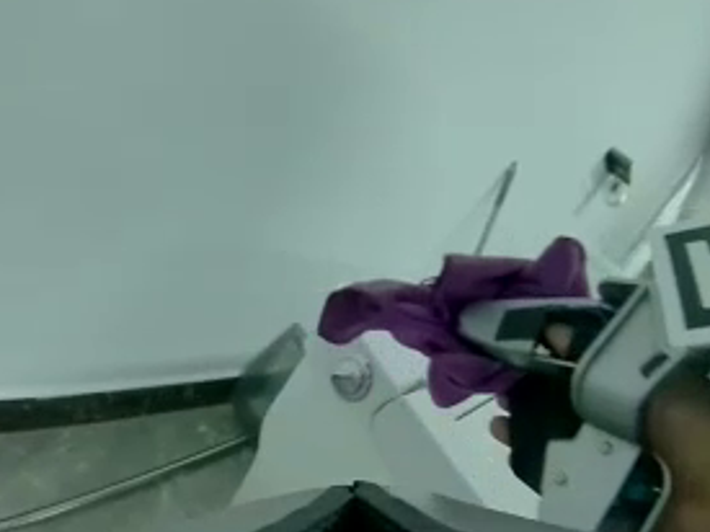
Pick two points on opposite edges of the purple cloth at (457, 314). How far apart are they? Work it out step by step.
True span: about 8.5 cm
Edges: (444, 263), (477, 394)
Span in the image = sqrt((477 - 444)^2 + (394 - 263)^2) = 135 px
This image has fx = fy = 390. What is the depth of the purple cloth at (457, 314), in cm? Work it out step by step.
Depth = focal length * true span / span in the image = 390 * 8.5 / 135 = 24.6 cm
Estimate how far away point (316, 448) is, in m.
0.427
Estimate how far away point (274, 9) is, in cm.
37.8
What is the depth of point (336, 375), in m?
0.401
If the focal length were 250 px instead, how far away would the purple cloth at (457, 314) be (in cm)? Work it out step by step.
Depth = focal length * true span / span in the image = 250 * 8.5 / 135 = 15.7 cm
